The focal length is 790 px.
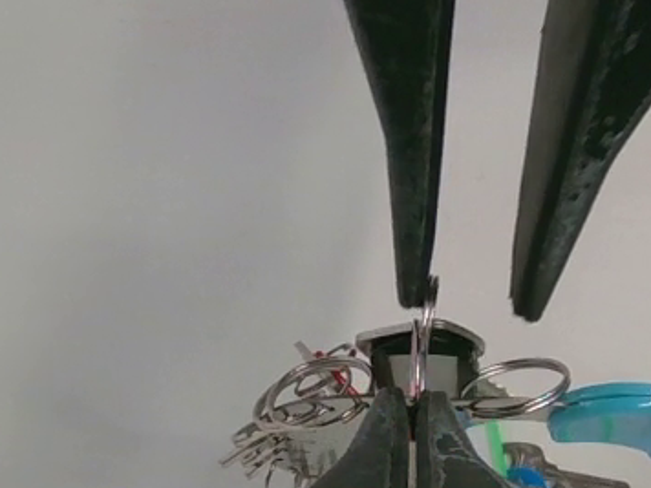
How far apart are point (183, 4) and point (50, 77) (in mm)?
91

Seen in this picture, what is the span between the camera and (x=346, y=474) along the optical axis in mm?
99

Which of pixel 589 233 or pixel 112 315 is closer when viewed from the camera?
pixel 589 233

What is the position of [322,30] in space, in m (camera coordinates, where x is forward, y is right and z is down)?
(0.459, 0.000, -0.119)

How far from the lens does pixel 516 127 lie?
38.1cm

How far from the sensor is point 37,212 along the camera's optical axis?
451 millimetres

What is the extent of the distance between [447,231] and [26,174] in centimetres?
24.8

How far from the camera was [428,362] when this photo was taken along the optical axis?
0.148 m

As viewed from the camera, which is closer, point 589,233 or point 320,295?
point 589,233

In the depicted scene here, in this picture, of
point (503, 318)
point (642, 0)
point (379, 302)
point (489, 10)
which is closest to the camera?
point (642, 0)

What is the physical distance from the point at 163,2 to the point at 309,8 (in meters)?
0.100

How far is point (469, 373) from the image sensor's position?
0.152m

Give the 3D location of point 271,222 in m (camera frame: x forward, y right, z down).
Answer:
(0.397, -0.025, -0.010)

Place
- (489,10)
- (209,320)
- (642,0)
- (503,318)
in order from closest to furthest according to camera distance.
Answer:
(642,0)
(503,318)
(209,320)
(489,10)

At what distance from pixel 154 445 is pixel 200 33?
25.2 cm

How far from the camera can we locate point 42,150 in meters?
0.475

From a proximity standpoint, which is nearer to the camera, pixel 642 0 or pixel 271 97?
pixel 642 0

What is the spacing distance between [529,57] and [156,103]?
0.209m

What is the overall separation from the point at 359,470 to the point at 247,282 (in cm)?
28.6

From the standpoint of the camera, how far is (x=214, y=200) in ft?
1.364

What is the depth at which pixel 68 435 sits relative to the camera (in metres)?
0.368

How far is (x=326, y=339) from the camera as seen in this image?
0.353 meters

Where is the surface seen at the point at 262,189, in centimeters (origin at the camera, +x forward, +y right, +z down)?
(41.0, -3.0, -2.7)
